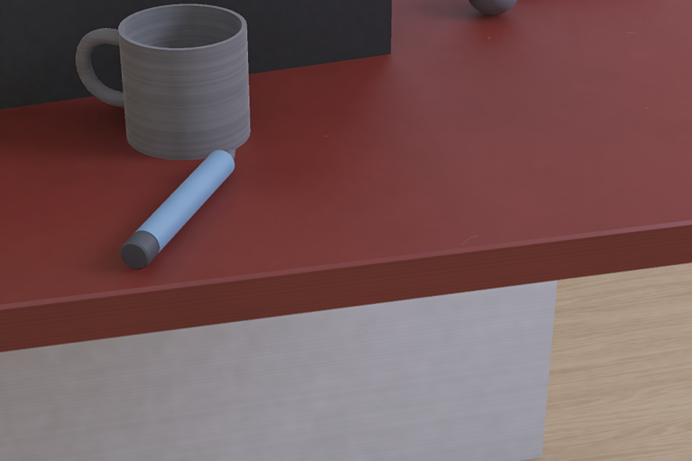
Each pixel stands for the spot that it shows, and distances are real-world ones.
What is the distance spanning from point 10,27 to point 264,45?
0.593 feet

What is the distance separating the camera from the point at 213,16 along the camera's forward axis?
0.95 m

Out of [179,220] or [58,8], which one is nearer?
[179,220]

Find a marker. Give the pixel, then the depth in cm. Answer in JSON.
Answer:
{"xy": [177, 209], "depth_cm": 82.6}

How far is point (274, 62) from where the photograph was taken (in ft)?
3.42

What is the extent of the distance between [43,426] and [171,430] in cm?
17.3

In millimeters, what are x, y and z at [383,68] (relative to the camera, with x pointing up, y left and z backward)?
(118, -27, -1049)

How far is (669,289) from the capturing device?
2.58 metres

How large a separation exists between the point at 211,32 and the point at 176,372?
40.54 inches

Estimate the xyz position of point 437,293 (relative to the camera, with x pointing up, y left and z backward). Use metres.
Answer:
(-0.036, -0.053, -0.827)

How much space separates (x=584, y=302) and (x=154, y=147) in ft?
5.63

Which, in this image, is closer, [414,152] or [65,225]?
[65,225]

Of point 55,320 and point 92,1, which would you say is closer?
point 55,320

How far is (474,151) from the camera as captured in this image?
0.93 metres

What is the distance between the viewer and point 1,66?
97.0 centimetres

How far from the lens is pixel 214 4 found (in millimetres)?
1005

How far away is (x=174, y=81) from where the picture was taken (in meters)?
0.89

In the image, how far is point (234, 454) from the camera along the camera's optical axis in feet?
6.60
